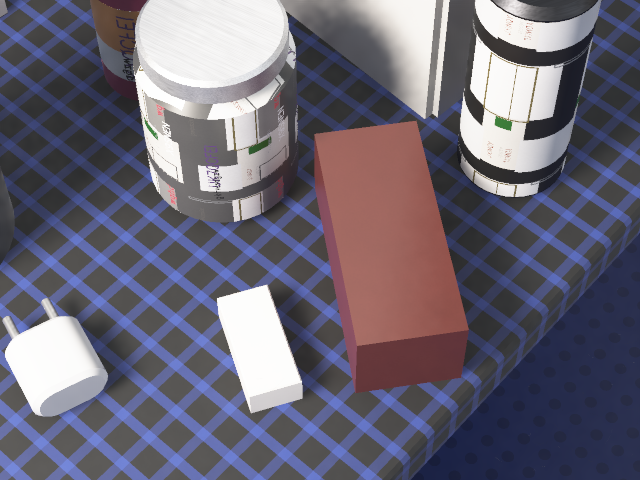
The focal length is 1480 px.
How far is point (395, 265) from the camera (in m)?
0.649
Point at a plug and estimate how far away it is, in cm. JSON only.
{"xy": [54, 363], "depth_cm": 64.4}
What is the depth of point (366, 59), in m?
0.756
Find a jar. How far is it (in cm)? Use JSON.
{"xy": [218, 104], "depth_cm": 63.9}
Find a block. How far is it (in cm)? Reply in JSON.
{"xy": [389, 257], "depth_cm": 65.1}
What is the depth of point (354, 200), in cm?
66.8
